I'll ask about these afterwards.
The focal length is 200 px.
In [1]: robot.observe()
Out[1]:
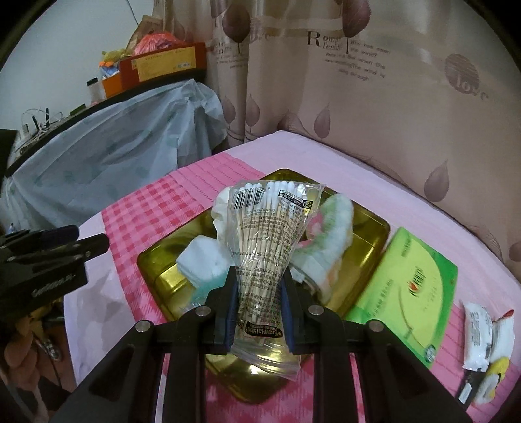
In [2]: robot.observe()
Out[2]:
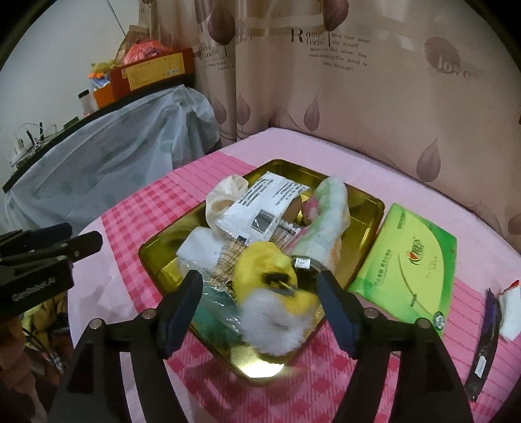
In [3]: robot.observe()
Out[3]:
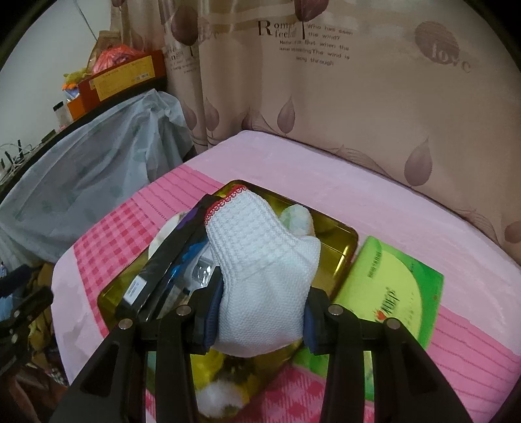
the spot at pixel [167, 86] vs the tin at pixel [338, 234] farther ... the spot at pixel [167, 86]
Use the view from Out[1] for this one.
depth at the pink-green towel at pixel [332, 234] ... 0.181 meters
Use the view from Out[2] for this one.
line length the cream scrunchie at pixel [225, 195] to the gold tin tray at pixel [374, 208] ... 0.178 meters
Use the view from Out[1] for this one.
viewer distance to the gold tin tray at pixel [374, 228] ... 0.220 meters
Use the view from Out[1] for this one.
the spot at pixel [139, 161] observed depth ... 0.660 meters
